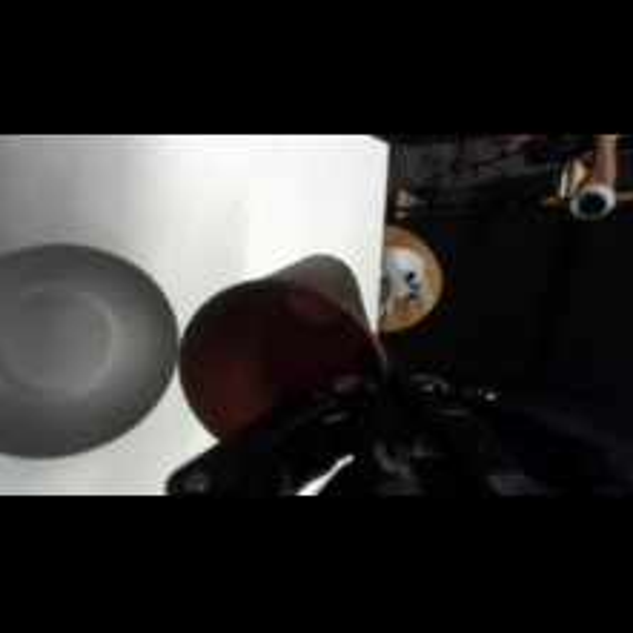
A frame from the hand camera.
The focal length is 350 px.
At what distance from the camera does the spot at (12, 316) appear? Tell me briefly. The spot at (12, 316) lies at roughly 289 mm from the camera.
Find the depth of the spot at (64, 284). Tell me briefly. From where the picture was taken, the spot at (64, 284) is about 310 mm away.
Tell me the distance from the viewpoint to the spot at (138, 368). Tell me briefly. The camera sees the spot at (138, 368) at a depth of 340 mm.
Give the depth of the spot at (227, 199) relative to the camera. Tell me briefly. Measured from the camera, the spot at (227, 199) is 416 mm away.
